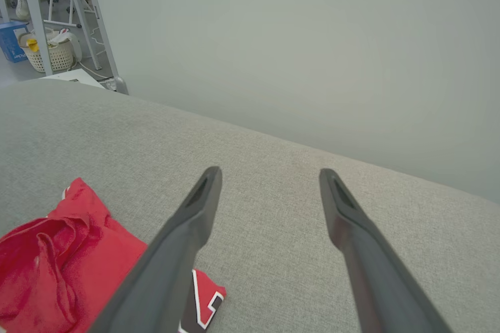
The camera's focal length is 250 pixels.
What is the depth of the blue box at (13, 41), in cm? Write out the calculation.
Physical size ≈ 19.4 cm
Edges: (8, 22), (18, 61)
Size in pixels = sqrt((18 - 8)^2 + (61 - 22)^2) = 40 px
Distance from the camera = focal length * physical size / size in pixels = 250 * 19.4 / 40 = 121.2 cm
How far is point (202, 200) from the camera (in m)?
0.088
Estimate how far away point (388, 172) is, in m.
0.393
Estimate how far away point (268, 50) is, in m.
0.519
